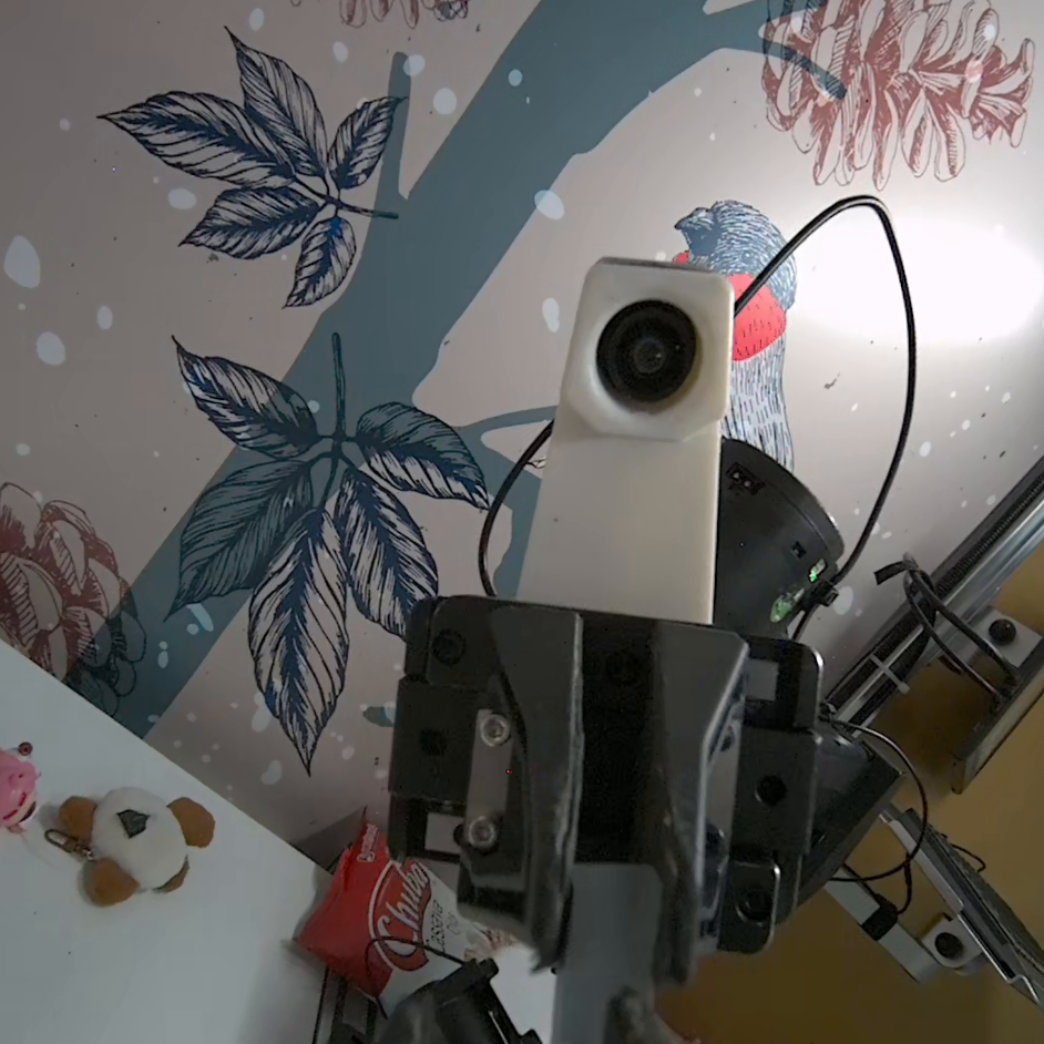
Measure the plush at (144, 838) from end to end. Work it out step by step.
True span ≈ 9.0 cm
Endpoints: (83, 853), (214, 823)
Apparent span = √((214 - 83)² + (853 - 823)²) = 134 px
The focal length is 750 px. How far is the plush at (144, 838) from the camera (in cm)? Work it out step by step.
Distance = focal length · true span / apparent span = 750 · 9.0 / 134 = 50.4 cm
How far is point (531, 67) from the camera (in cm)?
56.5
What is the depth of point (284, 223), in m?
0.585
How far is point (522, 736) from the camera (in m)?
0.130
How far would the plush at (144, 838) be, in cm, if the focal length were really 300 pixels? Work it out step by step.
Distance = focal length · true span / apparent span = 300 · 9.0 / 134 = 20.1 cm
